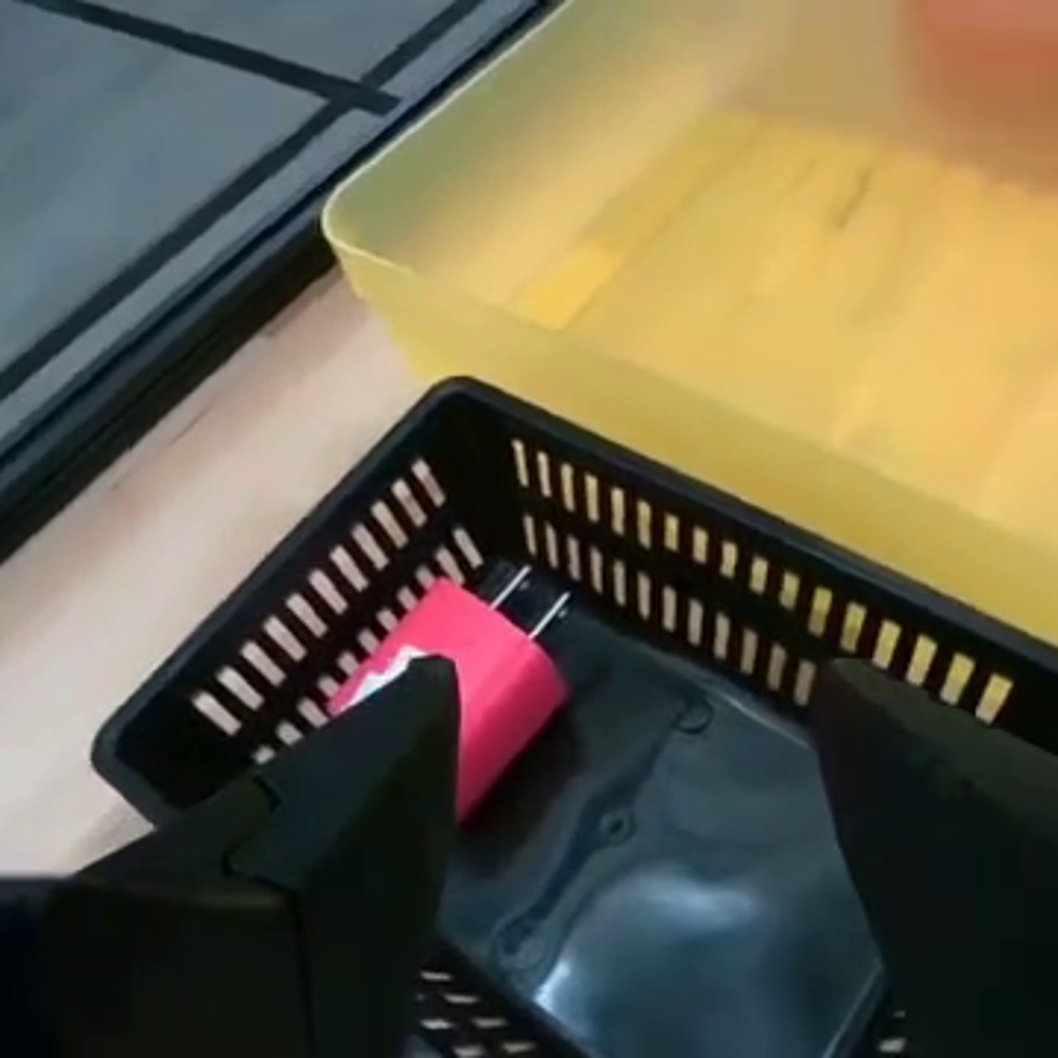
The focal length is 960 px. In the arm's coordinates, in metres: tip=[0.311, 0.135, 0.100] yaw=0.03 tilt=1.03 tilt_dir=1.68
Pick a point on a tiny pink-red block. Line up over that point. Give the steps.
Tiny pink-red block: at (480, 692)
Spot straight below the gripper: (685, 955)
Offset right in the image ≈ -0.036 m
Offset up in the image ≈ 0.044 m
Image right, in the arm's axes = (cos(yaw), sin(yaw)) = (cos(0.03), sin(0.03)) = (1.000, 0.030)
Image up, in the arm's axes = (-sin(yaw), cos(yaw)) = (-0.030, 1.000)
Move = offset right · image right + offset up · image up = -0.036 · (1.000, 0.030) + 0.044 · (-0.030, 1.000) = (-0.037, 0.043) m
New position = tip + move = (0.311, 0.135) + (-0.037, 0.043) = (0.274, 0.178) m
Distance to move = √((-0.037)² + 0.043²) = 0.057 m
Lined up to begin with (within 0.02 m)? 0.057 ≥ 0.02, so no
